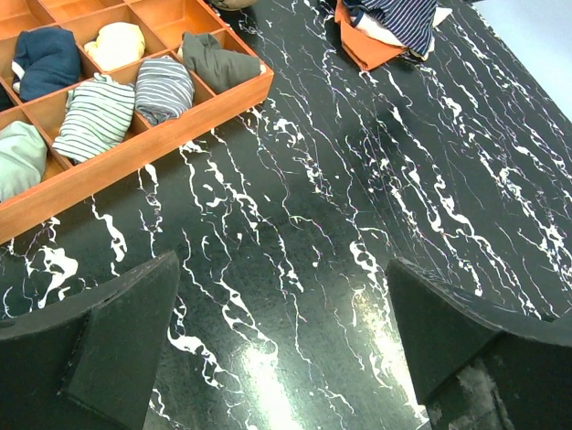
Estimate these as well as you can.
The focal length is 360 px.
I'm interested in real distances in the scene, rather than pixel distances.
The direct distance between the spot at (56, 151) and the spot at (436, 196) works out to four hundred fifty-seven millimetres.
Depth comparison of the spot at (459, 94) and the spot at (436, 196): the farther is the spot at (459, 94).
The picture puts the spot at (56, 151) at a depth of three hundred twenty-nine millimetres.
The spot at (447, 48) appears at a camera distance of six hundred sixty-six millimetres.
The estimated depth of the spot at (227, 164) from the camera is four hundred twenty-eight millimetres.
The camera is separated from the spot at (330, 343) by three hundred sixty-nine millimetres.
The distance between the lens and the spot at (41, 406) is sixty-six millimetres.
